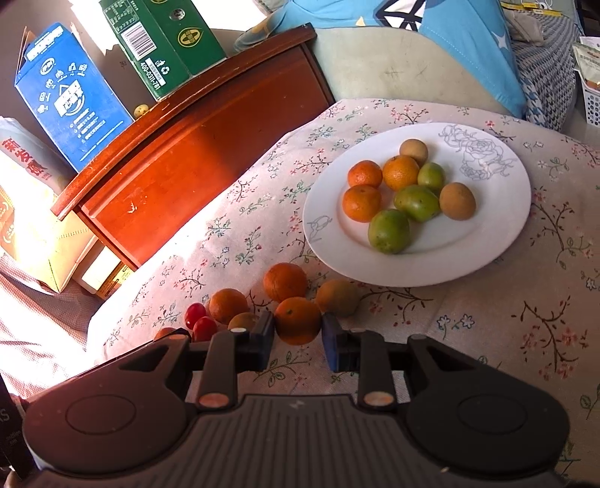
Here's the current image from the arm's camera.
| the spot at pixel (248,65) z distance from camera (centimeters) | 34 |
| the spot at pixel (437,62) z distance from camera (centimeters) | 25 |
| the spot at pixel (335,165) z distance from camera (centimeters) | 29 |
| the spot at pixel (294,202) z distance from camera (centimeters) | 31 |
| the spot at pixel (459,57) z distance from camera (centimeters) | 21 |
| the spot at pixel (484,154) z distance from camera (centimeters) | 20 |
